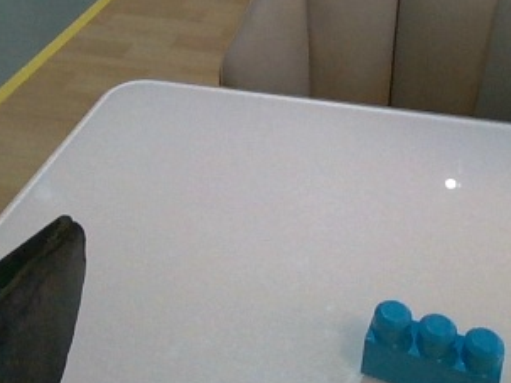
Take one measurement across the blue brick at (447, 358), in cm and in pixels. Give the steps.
Real size ≈ 9.1 cm
Endpoints: (367, 332), (499, 376)
Size in the image = √((499 − 367)² + (376 − 332)²) = 139 px
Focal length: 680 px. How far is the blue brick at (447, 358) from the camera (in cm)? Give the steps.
Distance = focal length × real size ÷ size in the image = 680 × 9.1 ÷ 139 = 44.5 cm
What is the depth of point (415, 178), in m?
0.721
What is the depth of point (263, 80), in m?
0.876
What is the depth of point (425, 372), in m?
0.458
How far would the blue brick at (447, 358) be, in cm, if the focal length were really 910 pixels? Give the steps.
Distance = focal length × real size ÷ size in the image = 910 × 9.1 ÷ 139 = 59.6 cm
